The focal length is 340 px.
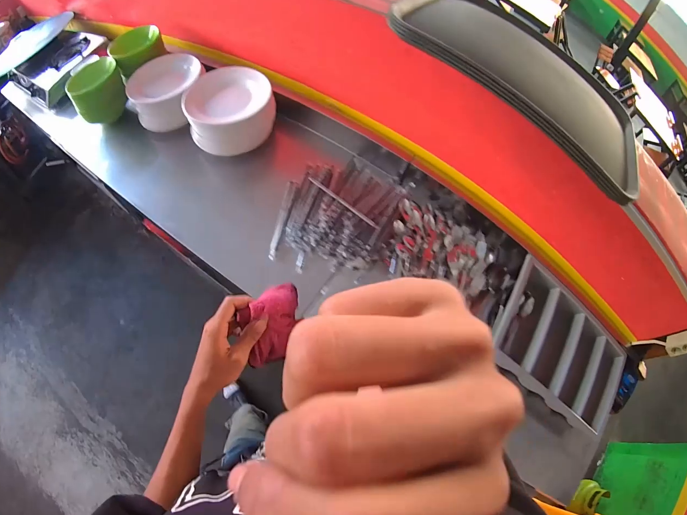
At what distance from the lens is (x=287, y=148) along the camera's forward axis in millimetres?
900

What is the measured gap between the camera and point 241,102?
2.489 ft

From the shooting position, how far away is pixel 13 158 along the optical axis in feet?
3.92

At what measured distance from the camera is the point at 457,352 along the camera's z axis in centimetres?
7.8

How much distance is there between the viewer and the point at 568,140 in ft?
1.37

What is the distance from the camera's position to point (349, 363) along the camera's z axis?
0.07m

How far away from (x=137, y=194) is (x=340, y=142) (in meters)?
0.61

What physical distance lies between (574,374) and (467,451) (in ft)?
2.88

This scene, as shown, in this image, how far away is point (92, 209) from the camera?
5.021 ft

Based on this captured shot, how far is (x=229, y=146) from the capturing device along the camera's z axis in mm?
768

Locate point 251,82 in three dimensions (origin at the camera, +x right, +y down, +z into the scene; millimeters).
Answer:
(-227, -471, 779)

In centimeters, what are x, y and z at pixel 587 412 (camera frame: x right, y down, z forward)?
(68.4, 39.1, 65.2)

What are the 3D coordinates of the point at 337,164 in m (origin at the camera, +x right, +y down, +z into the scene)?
(-0.012, -0.242, 0.851)

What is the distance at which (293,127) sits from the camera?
3.115 feet
